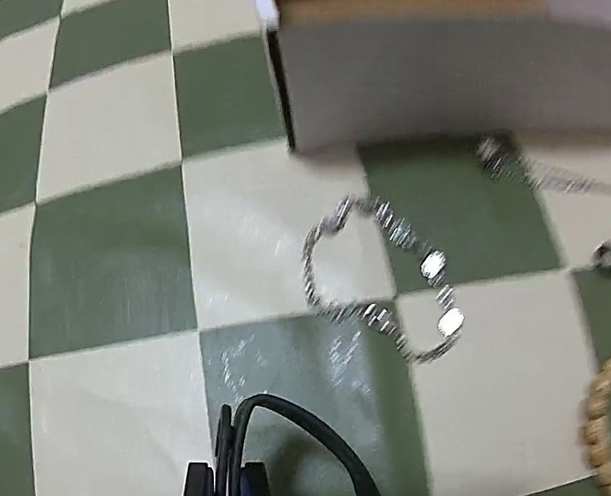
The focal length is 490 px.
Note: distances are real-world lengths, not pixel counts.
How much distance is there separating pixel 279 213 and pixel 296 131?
0.035 meters

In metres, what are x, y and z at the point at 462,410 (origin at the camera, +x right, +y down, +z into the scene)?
(0.058, 0.056, 0.164)

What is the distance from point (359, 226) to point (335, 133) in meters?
0.042

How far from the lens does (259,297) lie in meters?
0.187

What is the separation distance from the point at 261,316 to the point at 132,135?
115mm

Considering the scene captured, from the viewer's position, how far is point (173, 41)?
0.844 feet

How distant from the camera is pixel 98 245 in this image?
0.661ft

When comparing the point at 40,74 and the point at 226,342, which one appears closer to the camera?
the point at 226,342

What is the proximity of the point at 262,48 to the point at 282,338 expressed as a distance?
0.157m

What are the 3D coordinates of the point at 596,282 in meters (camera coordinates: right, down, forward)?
(0.125, 0.008, 0.183)

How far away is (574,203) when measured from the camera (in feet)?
0.655

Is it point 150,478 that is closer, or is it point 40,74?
point 150,478

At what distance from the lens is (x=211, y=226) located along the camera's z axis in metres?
0.202

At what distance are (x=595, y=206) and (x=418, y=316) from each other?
0.346 ft

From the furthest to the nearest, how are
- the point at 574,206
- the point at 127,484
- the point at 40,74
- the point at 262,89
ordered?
the point at 40,74 → the point at 262,89 → the point at 574,206 → the point at 127,484

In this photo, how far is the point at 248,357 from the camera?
6.95 inches

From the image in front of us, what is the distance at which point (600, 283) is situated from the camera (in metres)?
0.183

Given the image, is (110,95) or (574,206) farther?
(110,95)

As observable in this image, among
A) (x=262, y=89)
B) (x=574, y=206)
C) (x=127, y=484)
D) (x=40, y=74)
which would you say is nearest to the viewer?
(x=127, y=484)

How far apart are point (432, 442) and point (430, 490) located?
1.7cm

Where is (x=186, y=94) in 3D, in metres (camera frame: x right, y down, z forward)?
(-0.057, -0.080, 0.236)

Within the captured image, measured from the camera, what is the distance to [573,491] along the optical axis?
14.8 cm

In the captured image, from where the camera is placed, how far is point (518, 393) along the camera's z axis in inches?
6.53
